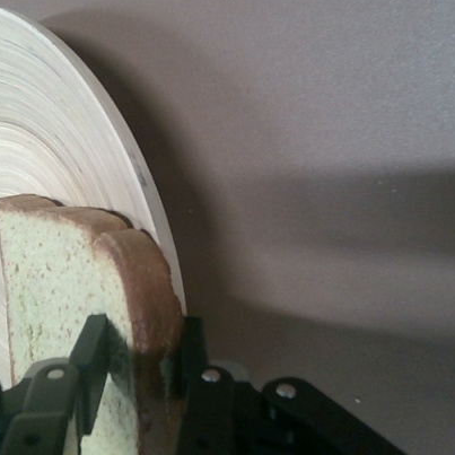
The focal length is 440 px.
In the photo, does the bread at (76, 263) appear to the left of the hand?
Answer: yes
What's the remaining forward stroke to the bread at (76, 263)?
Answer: Around 0.008 metres to go.
